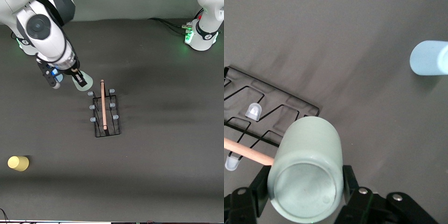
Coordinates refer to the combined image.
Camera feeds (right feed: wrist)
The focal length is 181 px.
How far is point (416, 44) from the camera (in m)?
0.400
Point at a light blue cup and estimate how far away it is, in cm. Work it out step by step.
Pixel: (436, 58)
Opposite edges: (436, 40), (436, 75)
Apparent size = 75 - 40 = 35 px
Real size ≈ 7.0 cm
Distance from the camera = focal length × real size / apparent size = 181 × 7.0 / 35 = 36.2 cm
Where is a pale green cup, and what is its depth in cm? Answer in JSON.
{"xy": [309, 161], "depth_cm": 12.4}
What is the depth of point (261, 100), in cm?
41.4
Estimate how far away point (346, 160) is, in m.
0.476
